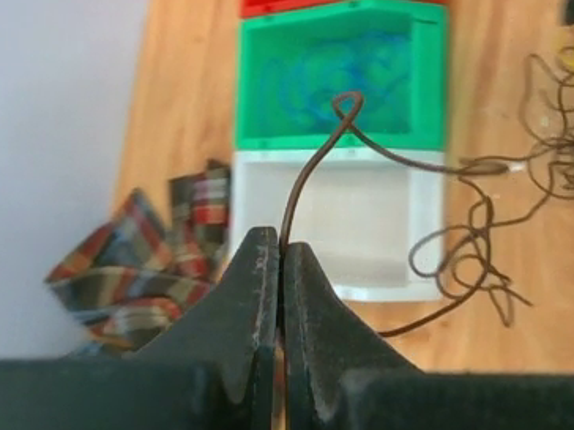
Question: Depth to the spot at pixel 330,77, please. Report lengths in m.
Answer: 0.645 metres

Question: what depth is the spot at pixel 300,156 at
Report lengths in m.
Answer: 0.575 metres

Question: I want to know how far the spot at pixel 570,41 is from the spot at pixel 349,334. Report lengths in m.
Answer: 0.501 metres

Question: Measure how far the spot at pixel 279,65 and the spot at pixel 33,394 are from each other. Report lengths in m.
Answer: 0.630 metres

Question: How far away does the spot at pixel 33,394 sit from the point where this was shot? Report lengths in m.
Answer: 0.034 metres

